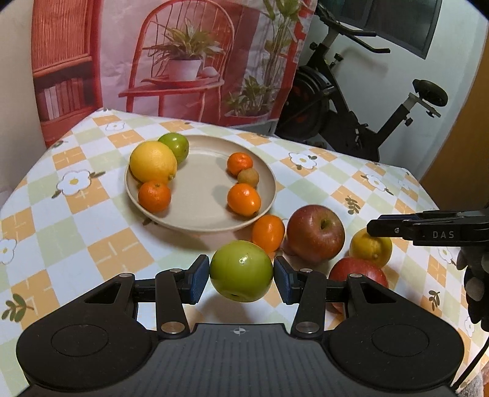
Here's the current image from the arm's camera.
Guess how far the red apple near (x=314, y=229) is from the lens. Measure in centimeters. 22.1 cm
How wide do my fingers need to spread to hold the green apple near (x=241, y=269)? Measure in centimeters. 4.1 cm
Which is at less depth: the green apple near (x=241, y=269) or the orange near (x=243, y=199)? The green apple
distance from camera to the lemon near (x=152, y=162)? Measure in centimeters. 25.1 cm
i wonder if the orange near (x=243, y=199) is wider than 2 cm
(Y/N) Y
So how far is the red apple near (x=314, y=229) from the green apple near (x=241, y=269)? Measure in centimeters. 11.4 cm
